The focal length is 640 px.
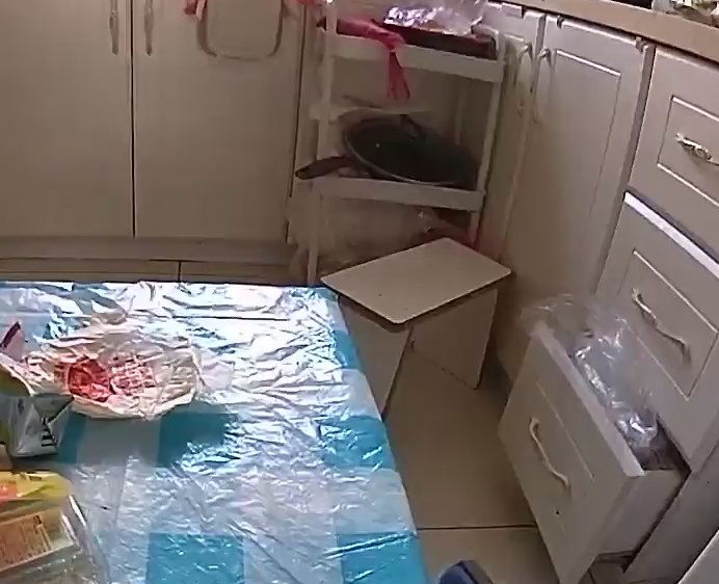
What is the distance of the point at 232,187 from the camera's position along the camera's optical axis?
1467mm

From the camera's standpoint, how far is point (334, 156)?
1.361 m

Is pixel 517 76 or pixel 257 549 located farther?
pixel 517 76

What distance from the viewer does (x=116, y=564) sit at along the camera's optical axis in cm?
31.2

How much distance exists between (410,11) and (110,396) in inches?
41.00

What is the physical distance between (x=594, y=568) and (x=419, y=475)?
1.115 feet

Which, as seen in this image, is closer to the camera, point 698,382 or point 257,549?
point 257,549

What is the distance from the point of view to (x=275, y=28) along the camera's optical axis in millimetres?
1214

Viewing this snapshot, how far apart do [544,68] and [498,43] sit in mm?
167

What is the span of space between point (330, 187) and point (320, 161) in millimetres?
67

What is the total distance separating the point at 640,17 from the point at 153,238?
1181mm

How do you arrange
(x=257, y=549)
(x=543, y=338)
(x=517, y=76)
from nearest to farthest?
(x=257, y=549)
(x=543, y=338)
(x=517, y=76)

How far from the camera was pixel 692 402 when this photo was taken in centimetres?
71.7

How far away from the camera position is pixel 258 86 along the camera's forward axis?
1.364 m

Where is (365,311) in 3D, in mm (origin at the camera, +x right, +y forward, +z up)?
(9, 985, -29)

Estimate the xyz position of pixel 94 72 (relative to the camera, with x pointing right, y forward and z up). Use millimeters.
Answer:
(-548, 1270, 504)

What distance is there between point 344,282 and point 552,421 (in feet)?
1.291

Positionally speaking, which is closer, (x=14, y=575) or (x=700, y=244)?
(x=14, y=575)

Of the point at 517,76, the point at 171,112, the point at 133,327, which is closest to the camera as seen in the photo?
the point at 133,327

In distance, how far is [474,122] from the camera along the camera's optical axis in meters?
1.371

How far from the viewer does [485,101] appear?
130.1 cm

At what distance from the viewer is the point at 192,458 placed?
0.401 metres

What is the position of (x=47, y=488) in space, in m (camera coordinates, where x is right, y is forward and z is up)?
(-0.153, 0.280, -0.097)
